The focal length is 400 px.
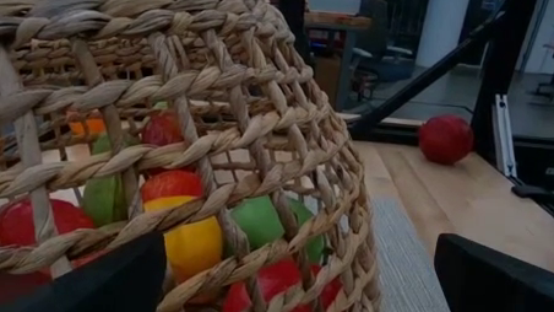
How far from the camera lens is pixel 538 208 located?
0.55 meters

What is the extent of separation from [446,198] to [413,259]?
18.4 centimetres

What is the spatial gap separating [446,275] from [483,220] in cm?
45.5

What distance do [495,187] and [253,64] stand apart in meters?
0.59

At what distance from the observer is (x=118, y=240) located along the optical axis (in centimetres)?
9.4

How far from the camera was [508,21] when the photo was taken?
25.48 inches

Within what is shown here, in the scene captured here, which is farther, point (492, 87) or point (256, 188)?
point (492, 87)

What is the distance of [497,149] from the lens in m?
0.67

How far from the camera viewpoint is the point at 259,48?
0.438 ft

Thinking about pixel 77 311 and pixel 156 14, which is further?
pixel 156 14

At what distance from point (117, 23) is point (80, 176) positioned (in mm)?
41

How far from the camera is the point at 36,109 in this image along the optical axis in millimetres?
97

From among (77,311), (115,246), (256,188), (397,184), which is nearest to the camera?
(77,311)

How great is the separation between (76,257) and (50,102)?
0.04m

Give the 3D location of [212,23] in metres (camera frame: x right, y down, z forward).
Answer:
(-0.019, -0.039, 0.122)

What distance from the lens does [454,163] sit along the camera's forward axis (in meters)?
0.68

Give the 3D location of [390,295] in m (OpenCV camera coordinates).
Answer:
(0.100, 0.123, 0.342)

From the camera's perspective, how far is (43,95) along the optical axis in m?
0.10

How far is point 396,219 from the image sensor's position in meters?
0.48

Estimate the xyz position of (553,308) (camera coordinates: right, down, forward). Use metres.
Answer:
(0.049, 0.027, 0.068)

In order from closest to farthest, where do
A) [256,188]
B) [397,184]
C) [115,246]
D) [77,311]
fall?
[77,311] < [115,246] < [256,188] < [397,184]

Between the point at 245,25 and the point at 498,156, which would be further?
the point at 498,156
